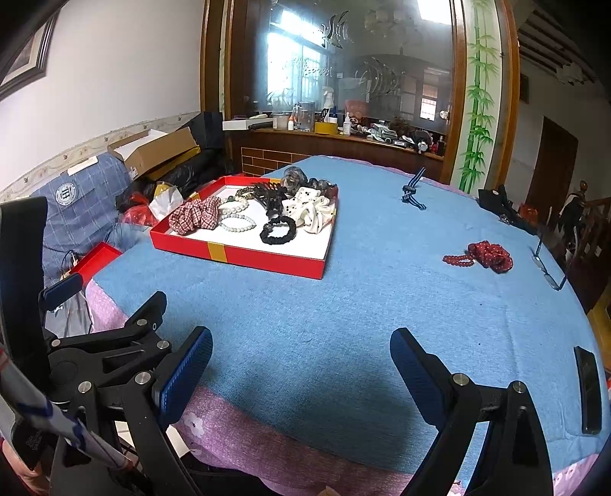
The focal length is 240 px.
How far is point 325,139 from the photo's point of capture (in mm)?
951

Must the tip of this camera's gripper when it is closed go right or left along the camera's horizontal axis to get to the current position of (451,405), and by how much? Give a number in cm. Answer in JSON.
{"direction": "right", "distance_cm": 5.1}

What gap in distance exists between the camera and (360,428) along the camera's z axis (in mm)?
145

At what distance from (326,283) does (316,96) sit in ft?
3.992

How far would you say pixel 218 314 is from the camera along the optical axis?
23.5 centimetres

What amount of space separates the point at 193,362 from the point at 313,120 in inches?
45.44

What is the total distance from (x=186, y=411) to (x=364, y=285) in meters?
0.237

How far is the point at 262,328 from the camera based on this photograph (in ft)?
0.736

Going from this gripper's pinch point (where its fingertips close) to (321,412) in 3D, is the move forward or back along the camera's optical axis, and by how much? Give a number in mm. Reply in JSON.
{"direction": "forward", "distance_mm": 28}

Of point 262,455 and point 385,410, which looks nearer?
point 262,455

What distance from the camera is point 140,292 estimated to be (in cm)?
24.8

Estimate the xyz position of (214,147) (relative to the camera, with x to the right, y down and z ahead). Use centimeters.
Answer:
(-53.9, -72.2, 125.0)

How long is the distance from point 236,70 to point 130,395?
1.612 meters

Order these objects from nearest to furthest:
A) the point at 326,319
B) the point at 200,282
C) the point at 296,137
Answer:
1. the point at 326,319
2. the point at 200,282
3. the point at 296,137

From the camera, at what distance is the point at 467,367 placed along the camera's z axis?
0.179m

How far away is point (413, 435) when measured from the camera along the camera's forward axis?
0.133 metres

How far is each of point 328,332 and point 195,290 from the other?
0.162 meters

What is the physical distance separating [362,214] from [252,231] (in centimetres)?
22.0

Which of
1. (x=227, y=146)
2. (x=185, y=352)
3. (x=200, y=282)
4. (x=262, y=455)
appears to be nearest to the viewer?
(x=185, y=352)

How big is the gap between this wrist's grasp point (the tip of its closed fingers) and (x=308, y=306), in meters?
0.124

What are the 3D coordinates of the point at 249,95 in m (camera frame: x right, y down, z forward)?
(-0.334, -1.097, 1.211)

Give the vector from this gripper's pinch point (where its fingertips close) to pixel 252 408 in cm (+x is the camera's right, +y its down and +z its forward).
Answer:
(-3.9, 7.7, 2.7)

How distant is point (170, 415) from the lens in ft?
0.199

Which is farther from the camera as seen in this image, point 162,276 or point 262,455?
point 162,276

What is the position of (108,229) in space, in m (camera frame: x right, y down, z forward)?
(-0.957, -0.170, 0.866)

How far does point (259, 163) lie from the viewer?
4.041 ft
